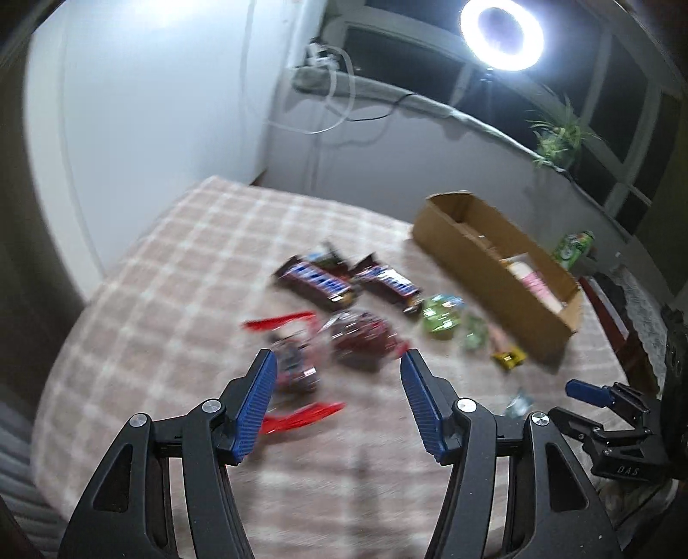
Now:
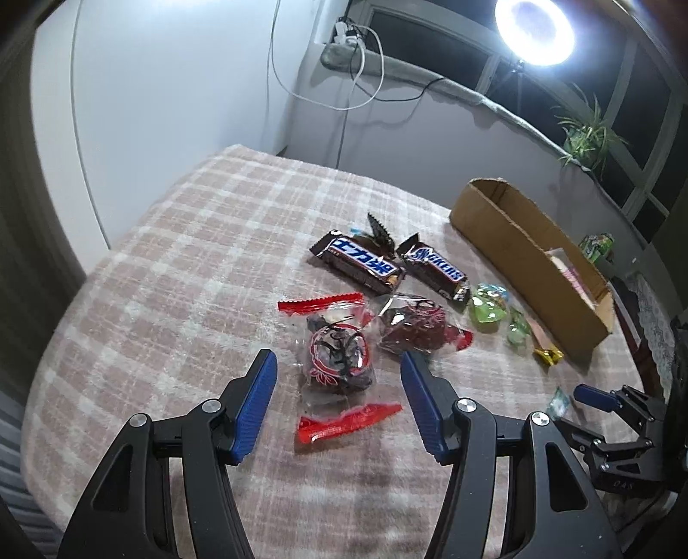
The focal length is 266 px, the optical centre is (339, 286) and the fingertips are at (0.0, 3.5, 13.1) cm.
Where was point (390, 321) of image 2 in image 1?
[336, 334]
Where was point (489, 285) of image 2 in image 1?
[445, 296]
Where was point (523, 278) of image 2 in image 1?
[483, 287]
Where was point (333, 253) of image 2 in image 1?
[291, 277]
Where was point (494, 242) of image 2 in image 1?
[453, 255]
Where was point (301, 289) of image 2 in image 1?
[265, 309]
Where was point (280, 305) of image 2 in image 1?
[245, 324]
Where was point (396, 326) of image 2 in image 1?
[340, 338]
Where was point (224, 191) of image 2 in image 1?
[201, 223]
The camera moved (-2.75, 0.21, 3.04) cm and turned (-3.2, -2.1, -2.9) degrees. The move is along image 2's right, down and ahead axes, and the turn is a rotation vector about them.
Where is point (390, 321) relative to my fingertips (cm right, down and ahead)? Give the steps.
Same point in image 1: (336, 334)
Lens distortion: small
Corrected for the turn = (336, 334) rotated by (3.2, 2.1, 2.9) degrees = (344, 319)
Shift in x = 344 − 390 = -46 px
Pixels from centre = 344 − 339 = 5 px
Depth = (focal length × move right − pixels from centre × move ahead) ÷ shift = (266 × (-2.75) − 5 × 3.04) ÷ (-46) = (-731.5 − 15.2) ÷ (-46) = -746.7 ÷ (-46) = 16.2 cm
Right of the camera = (x − centre x) × depth ÷ focal length = (390 − 339) × 16.2 ÷ 266 = 3.1 cm
Down from the camera = (y − centre y) × depth ÷ focal length = (321 − 286) × 16.2 ÷ 266 = 2.1 cm
From the fingertips = (right, down, depth) − fingertips = (3.1, 2.1, 16.2) − (0.0, 3.5, 13.1) = (3.1, -1.4, 3.1) cm
Would the fingertips close on that exact spot? no
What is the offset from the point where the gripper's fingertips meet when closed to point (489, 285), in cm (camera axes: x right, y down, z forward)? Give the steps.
Same point in image 1: (445, 296)
Lens distortion: too large to triangulate
Estimated depth ≈ 22.9 cm
Right of the camera ≈ 14.7 cm
Down from the camera ≈ -0.1 cm
From the fingertips = (right, down, depth) − fingertips = (14.7, -0.1, 22.9) − (0.0, 3.5, 13.1) = (14.7, -3.6, 9.8) cm
Would the fingertips close on that exact spot? no
